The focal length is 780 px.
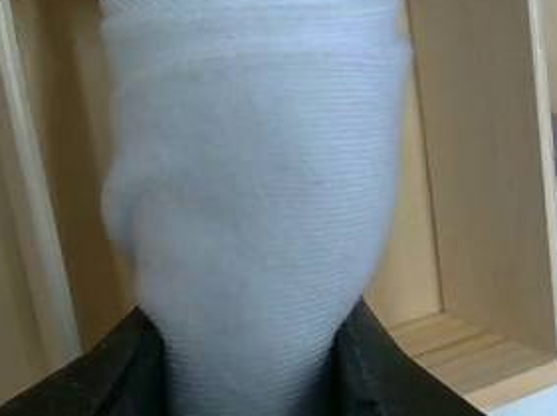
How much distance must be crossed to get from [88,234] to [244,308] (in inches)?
3.09

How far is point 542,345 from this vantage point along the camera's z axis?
0.608 ft

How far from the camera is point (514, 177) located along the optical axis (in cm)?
18.3

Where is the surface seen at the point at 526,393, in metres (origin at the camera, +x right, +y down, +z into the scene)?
(0.058, 0.043, 0.181)

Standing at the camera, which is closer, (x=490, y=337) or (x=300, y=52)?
(x=300, y=52)

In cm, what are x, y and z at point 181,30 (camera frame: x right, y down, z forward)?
(-1.3, -2.4, 10.4)

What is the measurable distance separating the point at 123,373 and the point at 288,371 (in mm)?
21

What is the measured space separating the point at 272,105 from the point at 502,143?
0.097 metres

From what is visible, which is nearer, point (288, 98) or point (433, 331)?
point (288, 98)

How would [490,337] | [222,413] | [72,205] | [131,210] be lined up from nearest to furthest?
[222,413] < [131,210] < [72,205] < [490,337]

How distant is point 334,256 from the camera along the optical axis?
112mm

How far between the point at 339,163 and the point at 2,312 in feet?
0.326

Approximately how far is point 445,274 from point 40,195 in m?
0.123

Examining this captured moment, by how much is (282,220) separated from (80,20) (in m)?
0.090

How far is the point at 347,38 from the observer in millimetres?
106

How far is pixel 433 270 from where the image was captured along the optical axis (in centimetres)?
21.8

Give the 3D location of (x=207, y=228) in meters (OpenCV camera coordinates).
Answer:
(-0.010, 0.003, 0.109)

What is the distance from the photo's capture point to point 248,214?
0.107 metres

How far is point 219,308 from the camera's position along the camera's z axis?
0.111 metres

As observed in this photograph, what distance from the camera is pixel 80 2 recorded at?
0.564 feet

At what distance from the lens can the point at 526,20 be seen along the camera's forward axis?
0.170 metres

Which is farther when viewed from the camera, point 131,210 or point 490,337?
point 490,337

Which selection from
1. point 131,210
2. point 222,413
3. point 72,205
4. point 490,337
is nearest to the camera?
point 222,413
